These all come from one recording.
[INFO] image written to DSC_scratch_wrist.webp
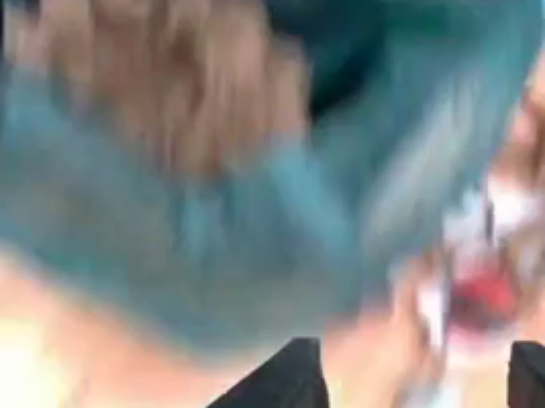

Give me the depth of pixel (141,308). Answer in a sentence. Measured from the camera, pixel (141,308) is 25.0 cm away.
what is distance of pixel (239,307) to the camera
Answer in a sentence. The z-distance from the camera to pixel (239,307) is 22.3 cm.
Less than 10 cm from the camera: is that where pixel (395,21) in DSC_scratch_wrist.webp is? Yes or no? No.
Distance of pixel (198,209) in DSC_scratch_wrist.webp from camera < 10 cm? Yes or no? No.
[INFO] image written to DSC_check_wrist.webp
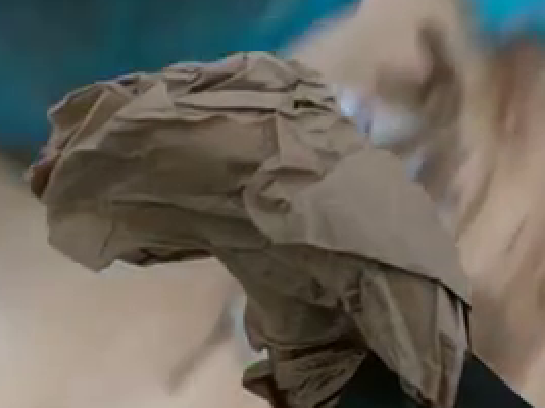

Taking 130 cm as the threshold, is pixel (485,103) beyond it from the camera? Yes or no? No.
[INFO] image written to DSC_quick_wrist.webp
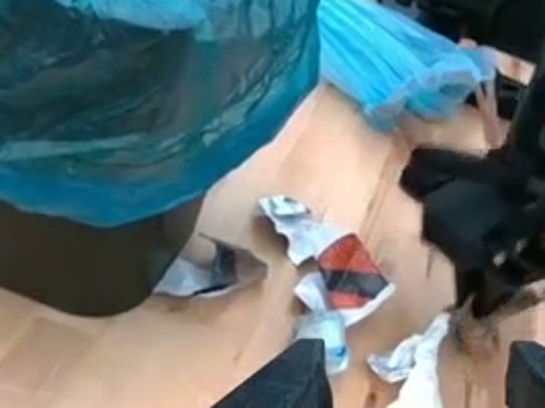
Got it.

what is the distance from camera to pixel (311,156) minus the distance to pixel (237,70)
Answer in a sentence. The additional distance from the camera to pixel (311,156), beyond pixel (237,70), is 31.7 cm.
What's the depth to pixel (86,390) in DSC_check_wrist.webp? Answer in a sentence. Measured from the camera, pixel (86,390) in DSC_check_wrist.webp is 36.4 cm away.
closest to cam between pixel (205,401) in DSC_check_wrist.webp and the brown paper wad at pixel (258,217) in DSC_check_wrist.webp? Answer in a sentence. Between pixel (205,401) in DSC_check_wrist.webp and the brown paper wad at pixel (258,217) in DSC_check_wrist.webp, the one closer to the camera is the brown paper wad at pixel (258,217) in DSC_check_wrist.webp.
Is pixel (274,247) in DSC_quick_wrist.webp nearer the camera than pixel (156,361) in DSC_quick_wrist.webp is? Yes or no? No.
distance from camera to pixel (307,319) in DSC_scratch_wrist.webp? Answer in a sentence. The range from the camera to pixel (307,319) in DSC_scratch_wrist.webp is 24.1 cm.
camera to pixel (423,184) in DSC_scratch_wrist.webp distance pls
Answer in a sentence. The distance between the camera and pixel (423,184) in DSC_scratch_wrist.webp comes out to 22.0 cm.
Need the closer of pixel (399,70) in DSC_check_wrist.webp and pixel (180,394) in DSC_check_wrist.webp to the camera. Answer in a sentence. Between pixel (399,70) in DSC_check_wrist.webp and pixel (180,394) in DSC_check_wrist.webp, the lens is nearest to pixel (180,394) in DSC_check_wrist.webp.
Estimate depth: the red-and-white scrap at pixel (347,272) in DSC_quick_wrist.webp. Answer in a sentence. The distance between the camera and the red-and-white scrap at pixel (347,272) in DSC_quick_wrist.webp comes out to 49.2 cm.
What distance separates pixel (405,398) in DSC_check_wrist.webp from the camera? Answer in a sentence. Relative to the camera, pixel (405,398) in DSC_check_wrist.webp sits at a depth of 8.0 cm.
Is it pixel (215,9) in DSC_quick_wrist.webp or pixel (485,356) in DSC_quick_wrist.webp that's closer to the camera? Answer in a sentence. Looking at pixel (215,9) in DSC_quick_wrist.webp and pixel (485,356) in DSC_quick_wrist.webp, the camera sits closer to pixel (215,9) in DSC_quick_wrist.webp.
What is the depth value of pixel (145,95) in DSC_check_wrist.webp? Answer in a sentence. From where the picture was taken, pixel (145,95) in DSC_check_wrist.webp is about 11.0 cm away.
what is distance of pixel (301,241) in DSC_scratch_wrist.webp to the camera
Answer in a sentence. The camera is separated from pixel (301,241) in DSC_scratch_wrist.webp by 20.1 cm.
